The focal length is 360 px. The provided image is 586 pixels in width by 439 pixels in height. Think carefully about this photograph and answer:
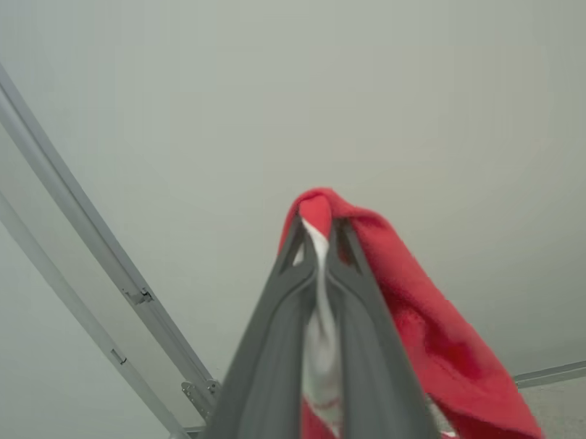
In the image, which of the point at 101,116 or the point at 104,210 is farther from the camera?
the point at 104,210

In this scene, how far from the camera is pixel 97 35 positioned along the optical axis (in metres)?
0.529

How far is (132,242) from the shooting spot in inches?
27.69

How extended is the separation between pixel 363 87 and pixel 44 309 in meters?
0.582

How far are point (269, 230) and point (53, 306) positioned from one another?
35.8cm

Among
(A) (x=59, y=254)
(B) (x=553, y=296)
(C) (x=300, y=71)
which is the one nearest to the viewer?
(C) (x=300, y=71)

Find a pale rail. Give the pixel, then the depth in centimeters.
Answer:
[60, 180], 63.2 centimeters

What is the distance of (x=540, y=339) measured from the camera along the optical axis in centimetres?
60.1

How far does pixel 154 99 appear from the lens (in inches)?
22.02

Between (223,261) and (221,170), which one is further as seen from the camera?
(223,261)

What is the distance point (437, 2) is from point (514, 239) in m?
0.365

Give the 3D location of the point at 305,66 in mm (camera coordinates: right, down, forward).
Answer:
(18, -217, 489)

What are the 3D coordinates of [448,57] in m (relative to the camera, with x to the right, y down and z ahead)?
(0.205, -0.215, 0.445)

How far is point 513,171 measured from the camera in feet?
1.609

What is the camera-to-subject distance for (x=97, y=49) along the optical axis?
0.539 meters

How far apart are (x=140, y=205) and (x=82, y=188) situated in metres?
0.116

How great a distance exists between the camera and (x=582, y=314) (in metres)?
0.563

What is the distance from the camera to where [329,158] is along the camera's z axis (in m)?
0.544
